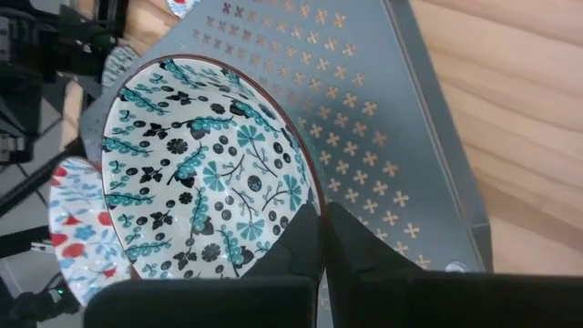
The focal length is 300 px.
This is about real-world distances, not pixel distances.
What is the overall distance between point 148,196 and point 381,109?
0.137 metres

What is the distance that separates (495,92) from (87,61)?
0.570 metres

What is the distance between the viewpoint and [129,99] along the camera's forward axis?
5.70 inches

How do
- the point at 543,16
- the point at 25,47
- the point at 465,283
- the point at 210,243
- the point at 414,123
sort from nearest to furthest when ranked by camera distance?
the point at 465,283 → the point at 414,123 → the point at 210,243 → the point at 543,16 → the point at 25,47

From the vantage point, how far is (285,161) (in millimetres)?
146

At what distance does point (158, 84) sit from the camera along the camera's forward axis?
0.458 ft

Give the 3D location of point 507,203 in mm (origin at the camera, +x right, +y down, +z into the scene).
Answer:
(183, 31, 245)

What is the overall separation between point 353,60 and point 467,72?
0.522ft

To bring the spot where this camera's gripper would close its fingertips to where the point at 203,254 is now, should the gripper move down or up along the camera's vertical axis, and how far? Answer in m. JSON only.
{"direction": "down", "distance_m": 0.032}

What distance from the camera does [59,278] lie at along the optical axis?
73.8cm

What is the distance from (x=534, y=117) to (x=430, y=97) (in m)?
0.079

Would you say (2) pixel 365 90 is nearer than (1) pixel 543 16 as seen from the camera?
Yes

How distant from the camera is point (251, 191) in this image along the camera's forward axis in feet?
0.533

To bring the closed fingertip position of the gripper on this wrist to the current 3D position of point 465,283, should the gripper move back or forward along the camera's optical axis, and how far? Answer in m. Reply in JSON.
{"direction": "back", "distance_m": 0.073}

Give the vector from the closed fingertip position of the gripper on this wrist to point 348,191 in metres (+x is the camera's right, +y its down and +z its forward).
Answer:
(0.021, -0.005, 0.051)

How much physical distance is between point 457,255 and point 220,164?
5.04 inches

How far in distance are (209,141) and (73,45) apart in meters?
0.460

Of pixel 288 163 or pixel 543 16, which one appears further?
pixel 543 16

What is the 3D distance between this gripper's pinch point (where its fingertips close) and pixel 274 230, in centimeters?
5.3

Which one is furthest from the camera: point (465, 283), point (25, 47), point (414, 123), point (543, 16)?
point (25, 47)

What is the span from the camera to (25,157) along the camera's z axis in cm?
36.9

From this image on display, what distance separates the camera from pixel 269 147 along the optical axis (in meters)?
0.150

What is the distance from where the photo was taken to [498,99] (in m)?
0.241

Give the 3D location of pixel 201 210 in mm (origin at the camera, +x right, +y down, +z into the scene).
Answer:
(-52, 26, 174)

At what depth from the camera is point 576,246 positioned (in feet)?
0.739

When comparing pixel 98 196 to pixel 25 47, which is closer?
pixel 98 196

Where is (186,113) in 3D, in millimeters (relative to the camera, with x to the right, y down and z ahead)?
(-55, -28, 157)
